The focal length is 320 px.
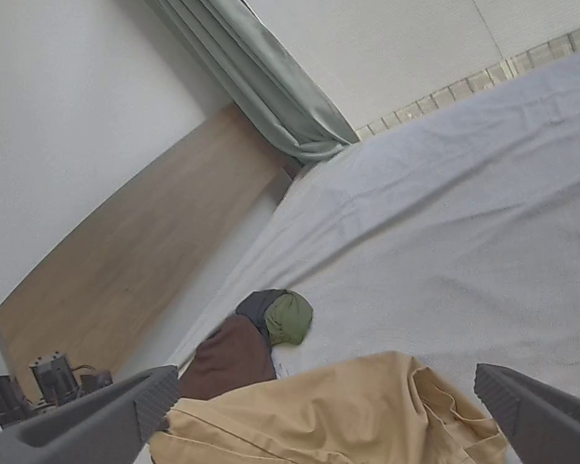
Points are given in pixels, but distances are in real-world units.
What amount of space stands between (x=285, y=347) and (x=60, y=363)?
415 millimetres

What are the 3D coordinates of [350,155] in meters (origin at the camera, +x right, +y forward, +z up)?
(0.251, 1.289, 0.319)

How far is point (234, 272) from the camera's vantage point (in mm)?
1127

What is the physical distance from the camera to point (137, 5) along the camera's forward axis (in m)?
1.25

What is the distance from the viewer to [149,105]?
1237 millimetres

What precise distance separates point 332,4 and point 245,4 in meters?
0.40

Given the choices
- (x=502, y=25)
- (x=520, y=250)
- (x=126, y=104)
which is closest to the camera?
(x=520, y=250)

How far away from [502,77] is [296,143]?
91.1 cm

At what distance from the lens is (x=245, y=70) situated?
128.5 cm

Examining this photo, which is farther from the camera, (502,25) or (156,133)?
(156,133)

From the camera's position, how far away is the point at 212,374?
0.66 m

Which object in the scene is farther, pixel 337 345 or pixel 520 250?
pixel 337 345

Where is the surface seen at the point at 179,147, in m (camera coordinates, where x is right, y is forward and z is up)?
(-0.447, 1.234, 0.331)

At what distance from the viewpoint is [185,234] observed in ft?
3.83

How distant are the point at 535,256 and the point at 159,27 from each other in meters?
1.69

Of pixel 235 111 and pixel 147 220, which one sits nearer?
pixel 147 220

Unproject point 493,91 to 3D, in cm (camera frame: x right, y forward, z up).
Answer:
(66.4, 86.0, 45.8)

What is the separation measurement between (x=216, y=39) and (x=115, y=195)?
77.6cm

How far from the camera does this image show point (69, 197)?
0.99 meters

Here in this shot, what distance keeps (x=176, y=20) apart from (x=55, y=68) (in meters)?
0.56

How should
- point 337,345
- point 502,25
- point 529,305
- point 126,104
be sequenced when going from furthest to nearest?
point 126,104, point 502,25, point 337,345, point 529,305

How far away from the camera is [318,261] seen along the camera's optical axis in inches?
31.67

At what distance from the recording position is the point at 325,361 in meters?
0.54
